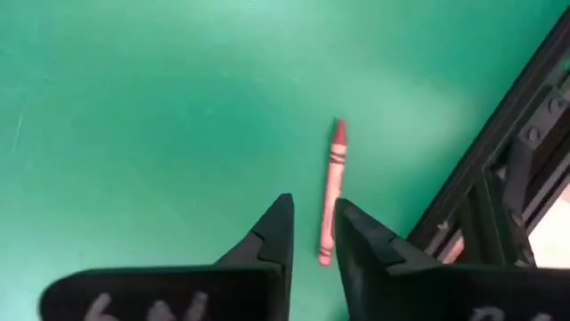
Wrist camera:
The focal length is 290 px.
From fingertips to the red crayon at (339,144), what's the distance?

5.1cm

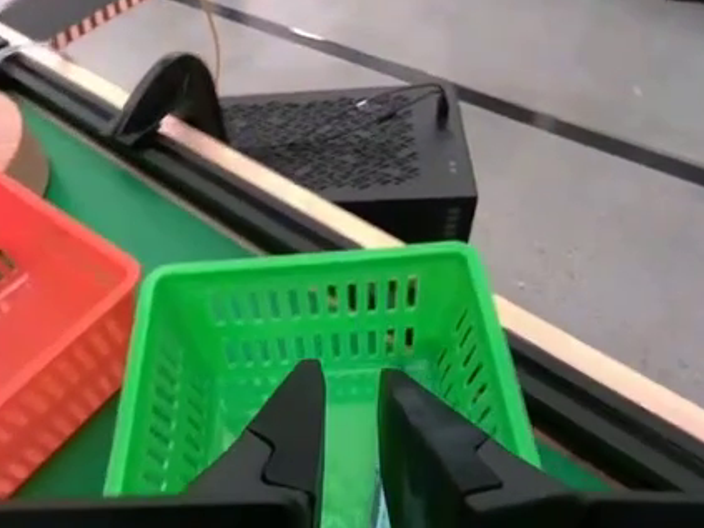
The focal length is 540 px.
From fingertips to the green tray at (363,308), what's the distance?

8.9cm

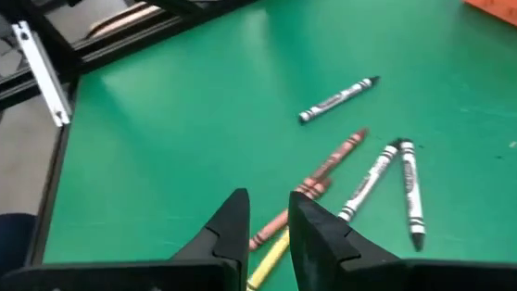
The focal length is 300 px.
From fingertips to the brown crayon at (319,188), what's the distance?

15.3cm

